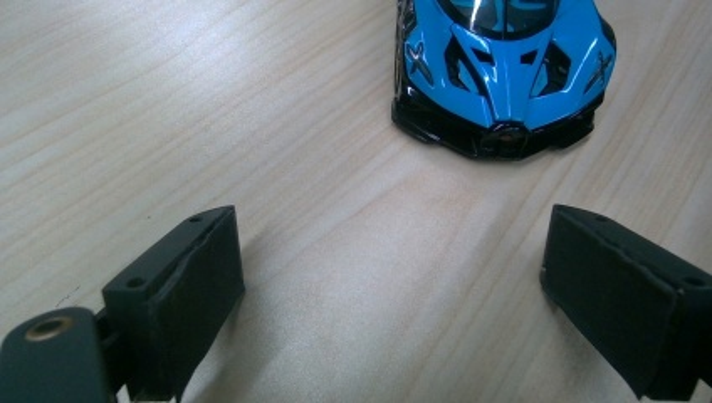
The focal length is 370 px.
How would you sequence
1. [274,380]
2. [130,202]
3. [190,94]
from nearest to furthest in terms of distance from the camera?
[274,380]
[130,202]
[190,94]

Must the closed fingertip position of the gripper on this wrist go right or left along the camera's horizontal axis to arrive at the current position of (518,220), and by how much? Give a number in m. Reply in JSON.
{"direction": "right", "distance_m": 0.040}

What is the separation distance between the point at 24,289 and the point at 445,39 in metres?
0.142

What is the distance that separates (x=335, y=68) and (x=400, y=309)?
94 mm

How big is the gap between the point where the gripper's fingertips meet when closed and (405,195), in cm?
1.1

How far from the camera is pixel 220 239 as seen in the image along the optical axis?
0.258 ft

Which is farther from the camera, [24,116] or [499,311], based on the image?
[24,116]

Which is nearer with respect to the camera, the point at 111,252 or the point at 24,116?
the point at 111,252

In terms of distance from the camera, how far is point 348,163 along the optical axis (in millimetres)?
120

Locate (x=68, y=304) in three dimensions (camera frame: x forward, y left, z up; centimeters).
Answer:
(9.8, 7.8, -2.8)

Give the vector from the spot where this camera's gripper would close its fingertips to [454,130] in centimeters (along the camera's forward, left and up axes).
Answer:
(0.2, -2.1, 3.0)

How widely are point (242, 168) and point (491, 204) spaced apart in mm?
80

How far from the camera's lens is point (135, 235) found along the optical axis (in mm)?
108

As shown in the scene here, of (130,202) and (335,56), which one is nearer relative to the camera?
(130,202)

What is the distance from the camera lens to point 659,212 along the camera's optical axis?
0.113 meters

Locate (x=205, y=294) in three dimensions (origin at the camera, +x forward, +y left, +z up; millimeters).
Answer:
(72, 30, -18)

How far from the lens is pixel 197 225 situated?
3.03 inches

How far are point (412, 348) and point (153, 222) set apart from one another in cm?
8.4

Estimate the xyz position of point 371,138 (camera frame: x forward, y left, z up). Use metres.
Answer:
(0.125, -0.005, 0.022)

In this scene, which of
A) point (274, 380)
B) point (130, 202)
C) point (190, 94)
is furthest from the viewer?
point (190, 94)

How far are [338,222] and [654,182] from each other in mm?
103

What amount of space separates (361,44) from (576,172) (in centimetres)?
9.3

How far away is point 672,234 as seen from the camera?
109 mm

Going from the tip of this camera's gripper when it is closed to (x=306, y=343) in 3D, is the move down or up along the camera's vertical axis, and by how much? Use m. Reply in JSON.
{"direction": "down", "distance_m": 0.029}

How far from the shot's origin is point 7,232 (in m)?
0.108

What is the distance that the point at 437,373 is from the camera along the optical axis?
0.091 meters

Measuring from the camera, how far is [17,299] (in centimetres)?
9.9
